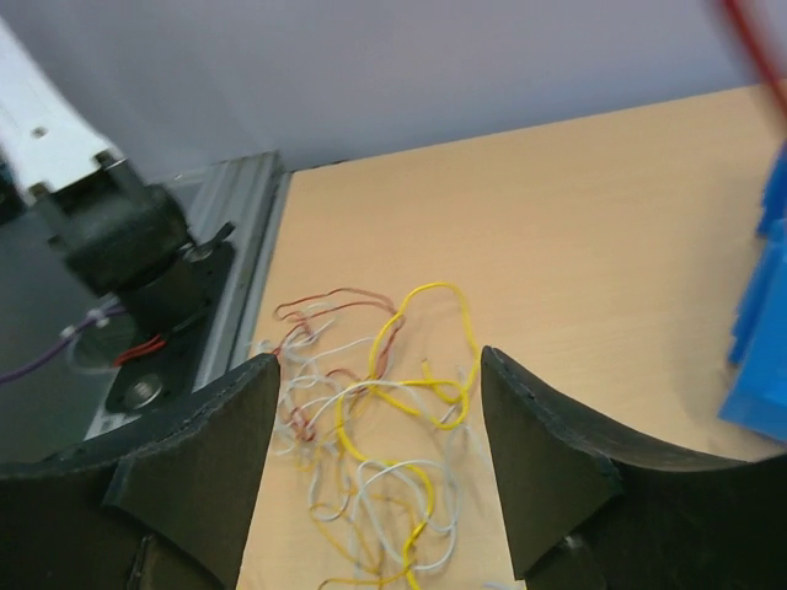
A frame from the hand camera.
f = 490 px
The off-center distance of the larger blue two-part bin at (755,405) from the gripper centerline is 7 in to the right.
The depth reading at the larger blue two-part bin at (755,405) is 9 in.
